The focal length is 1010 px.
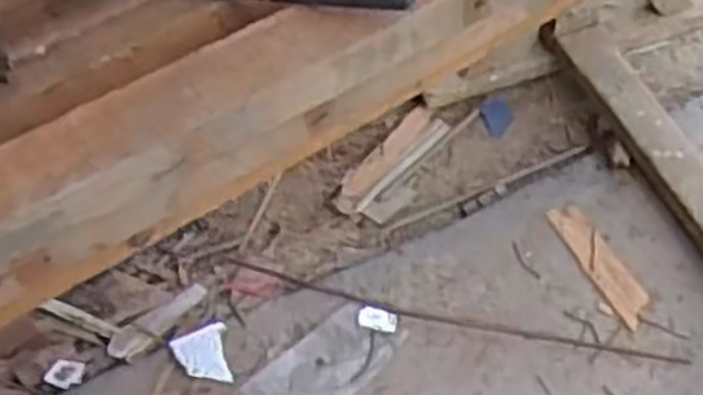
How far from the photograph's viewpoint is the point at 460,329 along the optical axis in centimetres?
150.1

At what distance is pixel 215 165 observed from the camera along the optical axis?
2.265ft

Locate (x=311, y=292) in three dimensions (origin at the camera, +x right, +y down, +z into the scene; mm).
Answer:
(-61, 145, 1555)

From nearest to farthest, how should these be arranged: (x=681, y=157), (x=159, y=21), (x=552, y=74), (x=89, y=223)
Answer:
(x=89, y=223) < (x=159, y=21) < (x=681, y=157) < (x=552, y=74)

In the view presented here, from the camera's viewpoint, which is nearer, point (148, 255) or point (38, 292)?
point (38, 292)

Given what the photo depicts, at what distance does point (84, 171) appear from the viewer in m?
0.633

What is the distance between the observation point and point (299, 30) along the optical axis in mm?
690

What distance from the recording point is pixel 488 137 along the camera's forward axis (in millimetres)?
1737

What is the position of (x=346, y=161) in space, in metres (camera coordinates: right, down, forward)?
(-0.009, -0.062, 1.745)

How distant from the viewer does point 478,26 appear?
2.450 feet

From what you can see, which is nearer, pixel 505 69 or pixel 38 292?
pixel 38 292

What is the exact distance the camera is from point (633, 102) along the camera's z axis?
5.429 ft

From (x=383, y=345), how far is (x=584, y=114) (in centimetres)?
55.4

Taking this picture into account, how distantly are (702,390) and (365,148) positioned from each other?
684 mm

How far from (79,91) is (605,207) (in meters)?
1.066

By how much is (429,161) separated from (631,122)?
0.340 metres

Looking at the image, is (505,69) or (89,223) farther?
(505,69)

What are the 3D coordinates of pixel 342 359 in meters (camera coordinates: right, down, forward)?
(-0.013, 0.237, 1.491)

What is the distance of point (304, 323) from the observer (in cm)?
152.0

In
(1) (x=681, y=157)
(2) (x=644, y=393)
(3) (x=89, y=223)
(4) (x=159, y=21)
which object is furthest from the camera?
(1) (x=681, y=157)

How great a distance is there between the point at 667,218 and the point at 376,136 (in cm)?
51.3

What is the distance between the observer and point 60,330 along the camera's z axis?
155.1cm

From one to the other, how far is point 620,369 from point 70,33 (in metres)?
0.971
